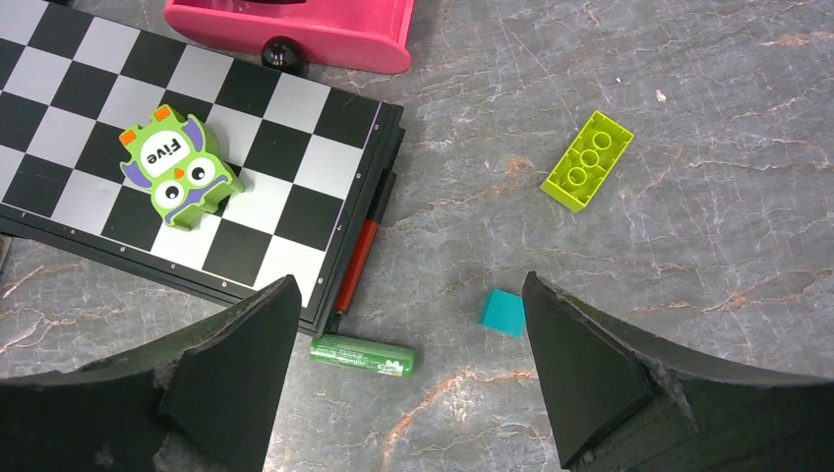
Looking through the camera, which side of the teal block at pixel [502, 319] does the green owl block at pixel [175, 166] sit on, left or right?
Left

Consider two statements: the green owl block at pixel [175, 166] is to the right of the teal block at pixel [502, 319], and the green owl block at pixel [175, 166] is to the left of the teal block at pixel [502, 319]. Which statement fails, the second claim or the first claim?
The first claim

